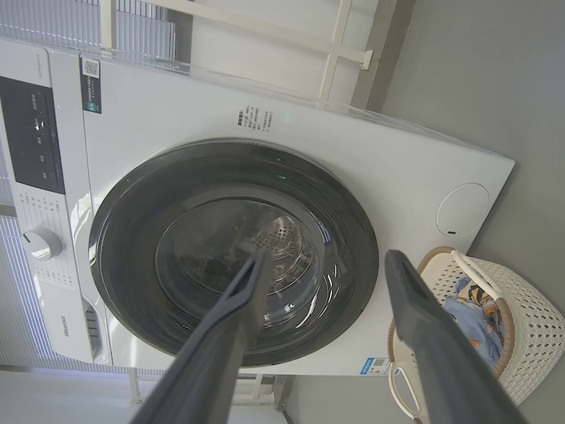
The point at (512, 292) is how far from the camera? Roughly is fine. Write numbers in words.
thirty-six centimetres

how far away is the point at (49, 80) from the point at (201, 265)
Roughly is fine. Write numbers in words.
thirty-four centimetres

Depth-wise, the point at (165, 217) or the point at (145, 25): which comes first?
the point at (165, 217)

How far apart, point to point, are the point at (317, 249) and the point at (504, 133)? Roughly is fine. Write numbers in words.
forty centimetres

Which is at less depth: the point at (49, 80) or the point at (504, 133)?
the point at (49, 80)

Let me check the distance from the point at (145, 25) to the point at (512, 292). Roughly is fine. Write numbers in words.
one hundred thirty centimetres

